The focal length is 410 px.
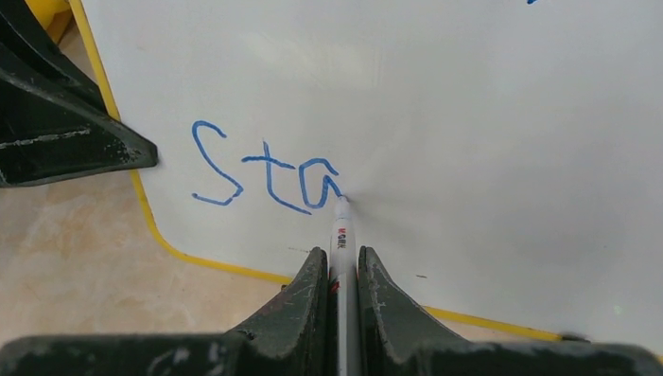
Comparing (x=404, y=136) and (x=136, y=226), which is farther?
(x=136, y=226)

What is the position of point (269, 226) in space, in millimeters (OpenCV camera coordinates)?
(-35, 22, 238)

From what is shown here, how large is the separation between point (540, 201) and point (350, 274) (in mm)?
106

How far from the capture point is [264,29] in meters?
0.177

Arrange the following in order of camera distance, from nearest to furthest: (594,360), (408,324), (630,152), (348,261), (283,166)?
(594,360) < (408,324) < (348,261) < (630,152) < (283,166)

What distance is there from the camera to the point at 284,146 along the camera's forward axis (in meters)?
0.206

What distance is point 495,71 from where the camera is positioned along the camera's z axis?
0.513ft

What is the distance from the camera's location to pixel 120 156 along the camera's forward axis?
0.234m

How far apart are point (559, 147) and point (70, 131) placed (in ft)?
0.799

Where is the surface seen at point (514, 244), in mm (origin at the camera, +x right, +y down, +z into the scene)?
(90, 28, 195)

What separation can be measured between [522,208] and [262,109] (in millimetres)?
131

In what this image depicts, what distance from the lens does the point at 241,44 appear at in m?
0.184

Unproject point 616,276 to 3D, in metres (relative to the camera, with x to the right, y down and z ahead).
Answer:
(0.138, 0.042, 0.186)

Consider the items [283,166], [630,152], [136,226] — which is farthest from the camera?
[136,226]

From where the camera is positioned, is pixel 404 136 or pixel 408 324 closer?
pixel 408 324

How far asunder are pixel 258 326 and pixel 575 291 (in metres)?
0.182

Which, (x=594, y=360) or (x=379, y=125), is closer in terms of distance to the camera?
(x=594, y=360)

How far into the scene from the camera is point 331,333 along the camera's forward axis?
9.5 centimetres

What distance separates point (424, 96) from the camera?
0.170 meters

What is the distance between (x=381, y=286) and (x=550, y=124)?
0.108m

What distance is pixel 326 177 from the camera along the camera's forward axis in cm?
20.7

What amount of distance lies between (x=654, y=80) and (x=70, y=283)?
37.2 cm

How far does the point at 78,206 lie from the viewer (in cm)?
33.7
